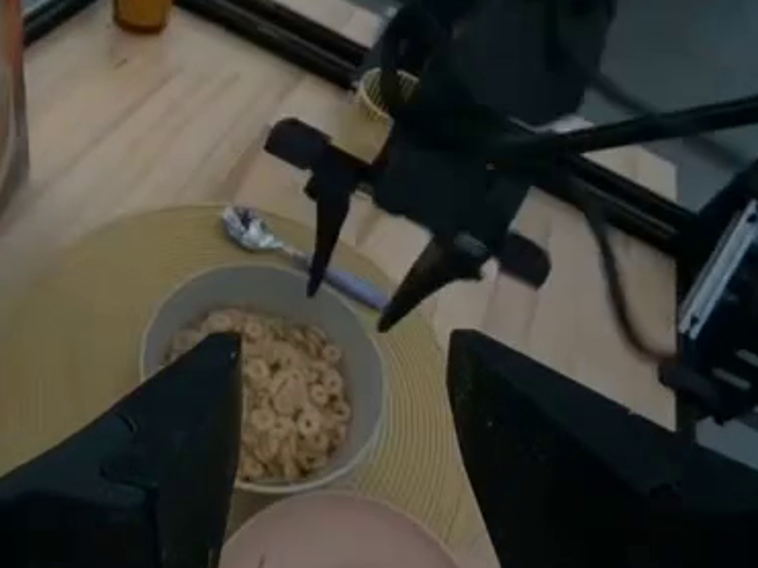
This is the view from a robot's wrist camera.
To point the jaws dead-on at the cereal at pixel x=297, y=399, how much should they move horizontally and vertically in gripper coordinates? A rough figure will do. 0.01m to the left / 0.19m down
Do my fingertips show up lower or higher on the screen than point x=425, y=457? Higher
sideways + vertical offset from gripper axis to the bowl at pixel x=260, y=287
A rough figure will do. 0.04m to the left / 0.15m down
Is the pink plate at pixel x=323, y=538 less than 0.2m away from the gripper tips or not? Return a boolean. False
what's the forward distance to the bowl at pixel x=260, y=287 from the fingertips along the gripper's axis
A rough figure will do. 0.38m
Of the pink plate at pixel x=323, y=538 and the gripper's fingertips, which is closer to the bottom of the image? The pink plate at pixel x=323, y=538
